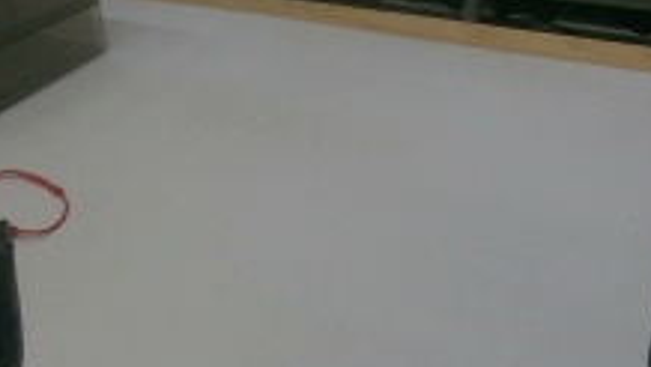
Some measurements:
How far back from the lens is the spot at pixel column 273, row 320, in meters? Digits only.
0.229
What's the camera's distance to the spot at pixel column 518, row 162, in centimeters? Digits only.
32.0
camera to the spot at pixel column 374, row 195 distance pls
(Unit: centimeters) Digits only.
29.4
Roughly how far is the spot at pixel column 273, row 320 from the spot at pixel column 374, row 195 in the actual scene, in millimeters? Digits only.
88
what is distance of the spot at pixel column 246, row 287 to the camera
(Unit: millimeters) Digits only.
243
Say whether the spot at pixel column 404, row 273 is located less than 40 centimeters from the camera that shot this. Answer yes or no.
yes
